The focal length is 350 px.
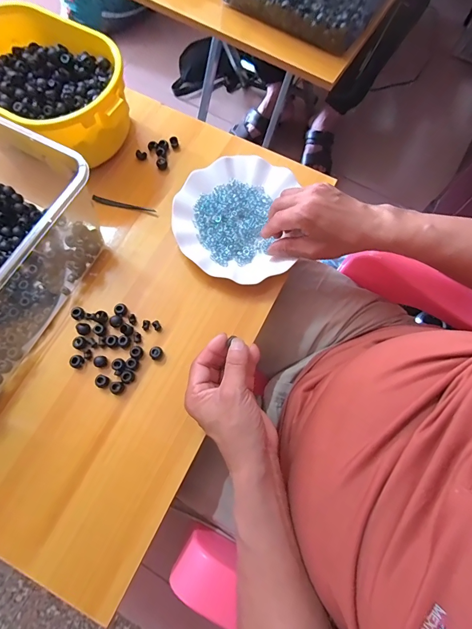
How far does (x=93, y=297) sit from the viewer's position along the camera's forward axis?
1.489 feet

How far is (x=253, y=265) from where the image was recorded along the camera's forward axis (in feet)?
1.48

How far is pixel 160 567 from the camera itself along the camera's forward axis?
30.34 inches

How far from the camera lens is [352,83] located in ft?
3.21

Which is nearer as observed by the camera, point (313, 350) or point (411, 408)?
point (411, 408)

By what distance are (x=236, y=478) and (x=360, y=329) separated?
27.4 centimetres

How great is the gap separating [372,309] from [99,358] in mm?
370

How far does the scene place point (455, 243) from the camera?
15.27 inches

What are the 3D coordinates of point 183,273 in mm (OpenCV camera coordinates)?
(-70, -54, 464)

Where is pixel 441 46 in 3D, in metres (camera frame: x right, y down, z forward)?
(0.726, -0.945, 1.232)

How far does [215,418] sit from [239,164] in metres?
0.35

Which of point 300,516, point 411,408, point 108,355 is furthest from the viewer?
point 108,355

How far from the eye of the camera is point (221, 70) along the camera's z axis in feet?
3.90

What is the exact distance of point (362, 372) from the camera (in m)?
0.35

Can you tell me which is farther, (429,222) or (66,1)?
(66,1)

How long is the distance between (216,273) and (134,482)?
254 millimetres

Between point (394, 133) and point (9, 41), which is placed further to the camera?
point (394, 133)

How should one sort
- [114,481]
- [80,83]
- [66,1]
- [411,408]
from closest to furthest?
[411,408]
[114,481]
[80,83]
[66,1]

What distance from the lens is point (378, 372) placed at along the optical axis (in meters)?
0.34

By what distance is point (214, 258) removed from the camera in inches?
17.52

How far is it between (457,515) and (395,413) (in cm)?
8.5

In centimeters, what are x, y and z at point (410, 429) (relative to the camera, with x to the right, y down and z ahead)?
(14.3, 9.4, 28.7)

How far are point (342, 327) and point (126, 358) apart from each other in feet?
0.96
